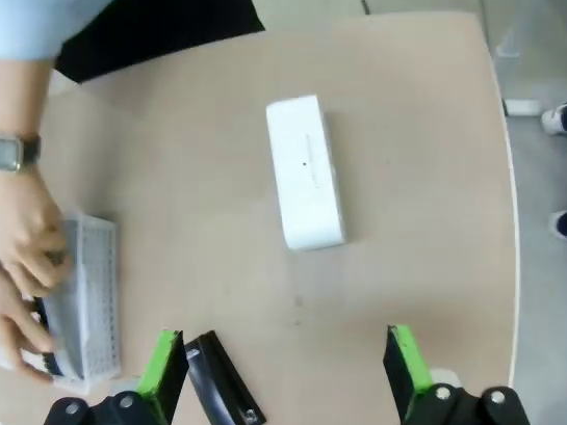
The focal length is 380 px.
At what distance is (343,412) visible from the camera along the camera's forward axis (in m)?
0.340

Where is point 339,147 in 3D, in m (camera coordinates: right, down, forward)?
(0.056, -0.065, 0.373)

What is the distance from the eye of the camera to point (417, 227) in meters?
0.335

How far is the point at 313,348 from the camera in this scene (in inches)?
14.18

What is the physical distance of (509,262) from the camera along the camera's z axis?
0.298 meters

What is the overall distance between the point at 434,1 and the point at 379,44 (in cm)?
108.1

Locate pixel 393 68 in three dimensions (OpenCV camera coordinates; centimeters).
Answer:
(11.4, -14.7, 35.9)

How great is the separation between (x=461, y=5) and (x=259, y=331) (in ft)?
4.309

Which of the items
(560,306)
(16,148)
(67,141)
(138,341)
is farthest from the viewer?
(560,306)

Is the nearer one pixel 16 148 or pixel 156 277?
pixel 16 148

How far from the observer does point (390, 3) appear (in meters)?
1.217

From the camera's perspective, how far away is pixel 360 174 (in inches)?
14.23

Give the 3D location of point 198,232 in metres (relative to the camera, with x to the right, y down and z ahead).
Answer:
(-0.098, 0.023, 0.428)

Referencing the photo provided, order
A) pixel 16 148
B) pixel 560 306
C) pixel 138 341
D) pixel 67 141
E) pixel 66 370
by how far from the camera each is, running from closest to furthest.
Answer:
pixel 16 148 → pixel 66 370 → pixel 138 341 → pixel 67 141 → pixel 560 306

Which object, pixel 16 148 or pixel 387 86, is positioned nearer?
pixel 16 148

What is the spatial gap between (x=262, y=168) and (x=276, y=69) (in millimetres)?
118

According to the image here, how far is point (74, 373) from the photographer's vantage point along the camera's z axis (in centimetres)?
35.1

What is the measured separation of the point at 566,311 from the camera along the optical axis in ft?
3.020

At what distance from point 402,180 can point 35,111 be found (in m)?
0.357

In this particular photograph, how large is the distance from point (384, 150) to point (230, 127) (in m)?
0.178

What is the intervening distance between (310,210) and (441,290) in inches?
5.60

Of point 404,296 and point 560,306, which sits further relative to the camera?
point 560,306

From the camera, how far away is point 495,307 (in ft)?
0.980
